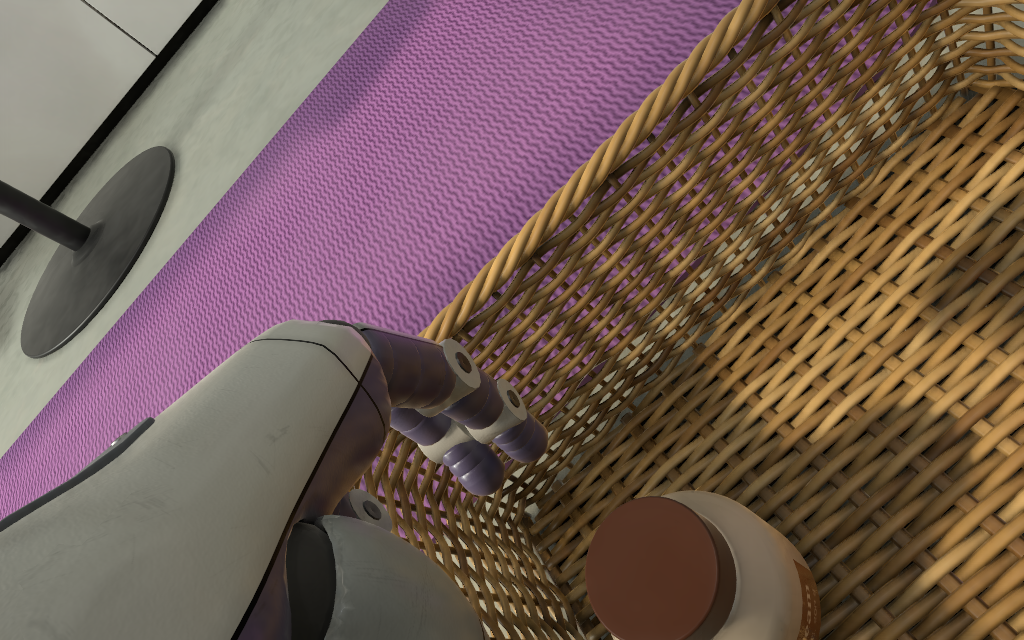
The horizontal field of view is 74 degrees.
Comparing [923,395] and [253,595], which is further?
[923,395]

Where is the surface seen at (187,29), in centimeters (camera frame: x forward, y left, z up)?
(136.3, 64.4, 57.7)

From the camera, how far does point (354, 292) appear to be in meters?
0.571

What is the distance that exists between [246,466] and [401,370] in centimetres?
6.3

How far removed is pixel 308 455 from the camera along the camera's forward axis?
10.3 cm

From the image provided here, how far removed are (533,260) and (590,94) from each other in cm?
25.9

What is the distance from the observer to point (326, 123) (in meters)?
0.762

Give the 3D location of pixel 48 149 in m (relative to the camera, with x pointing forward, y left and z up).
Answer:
(1.318, 0.890, 0.327)

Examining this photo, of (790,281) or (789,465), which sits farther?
(790,281)

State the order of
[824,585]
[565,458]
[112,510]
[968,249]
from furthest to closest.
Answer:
[565,458] → [968,249] → [824,585] → [112,510]

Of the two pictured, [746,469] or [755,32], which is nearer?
[755,32]

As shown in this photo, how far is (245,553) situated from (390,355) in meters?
0.072

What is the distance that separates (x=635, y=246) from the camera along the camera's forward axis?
0.307 m

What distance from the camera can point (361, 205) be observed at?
2.069 ft

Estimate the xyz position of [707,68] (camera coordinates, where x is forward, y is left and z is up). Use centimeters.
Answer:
(27.0, -7.7, 9.9)

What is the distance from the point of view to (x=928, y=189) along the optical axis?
0.326 m

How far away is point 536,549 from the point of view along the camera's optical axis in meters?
0.356

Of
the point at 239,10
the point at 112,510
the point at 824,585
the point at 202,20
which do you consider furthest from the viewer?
the point at 202,20

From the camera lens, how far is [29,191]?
4.395ft

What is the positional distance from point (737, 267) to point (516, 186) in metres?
0.194

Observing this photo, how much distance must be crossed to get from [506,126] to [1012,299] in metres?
0.372

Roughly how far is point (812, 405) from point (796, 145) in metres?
0.117

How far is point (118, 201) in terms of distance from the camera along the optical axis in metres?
1.078
